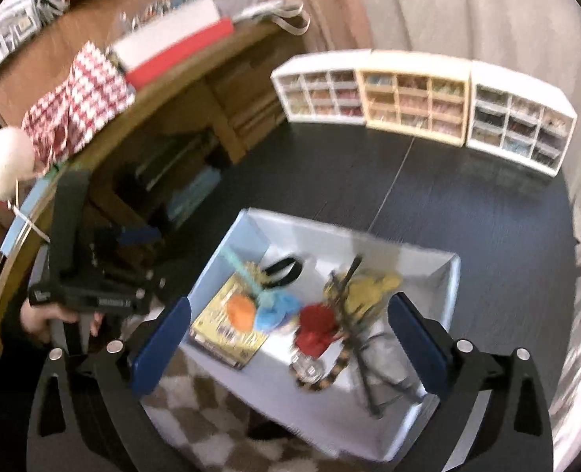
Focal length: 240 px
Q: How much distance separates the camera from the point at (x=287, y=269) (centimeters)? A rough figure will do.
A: 26 centimeters.
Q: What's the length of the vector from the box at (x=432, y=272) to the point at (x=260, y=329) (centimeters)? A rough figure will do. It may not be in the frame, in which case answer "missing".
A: 16 centimeters.
